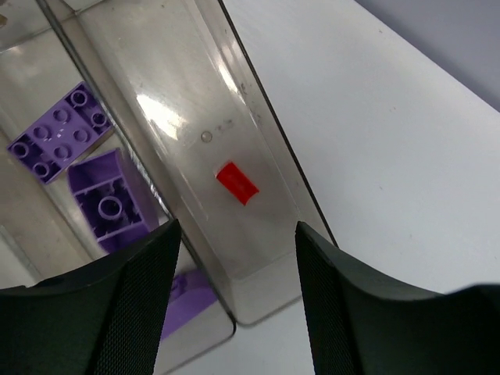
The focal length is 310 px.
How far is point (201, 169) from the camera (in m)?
0.223
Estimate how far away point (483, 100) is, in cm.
23.8
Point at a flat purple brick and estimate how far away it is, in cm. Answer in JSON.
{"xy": [59, 131], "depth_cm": 18.5}
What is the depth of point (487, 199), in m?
0.261
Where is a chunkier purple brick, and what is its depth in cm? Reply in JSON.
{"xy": [110, 199], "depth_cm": 18.1}
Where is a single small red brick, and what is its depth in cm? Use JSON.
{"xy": [236, 182], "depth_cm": 21.8}
